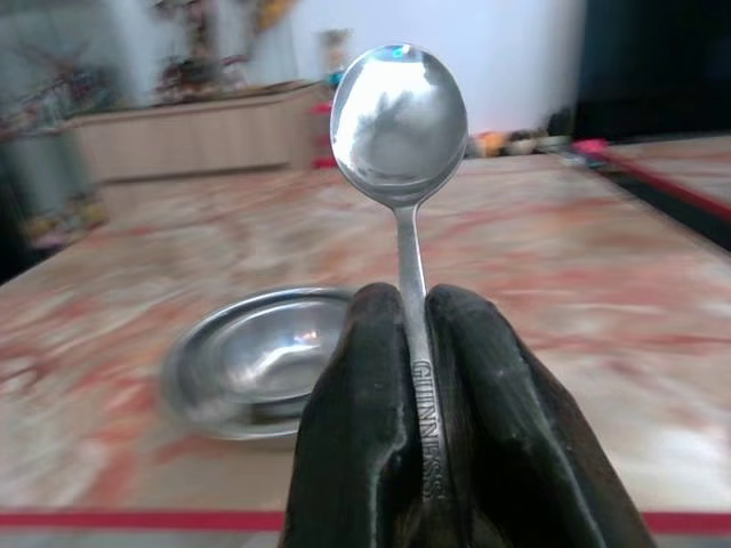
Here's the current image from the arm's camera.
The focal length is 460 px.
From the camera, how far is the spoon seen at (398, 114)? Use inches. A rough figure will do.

5 inches

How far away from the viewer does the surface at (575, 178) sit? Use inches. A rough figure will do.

33 inches

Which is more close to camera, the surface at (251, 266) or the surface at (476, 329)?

the surface at (476, 329)

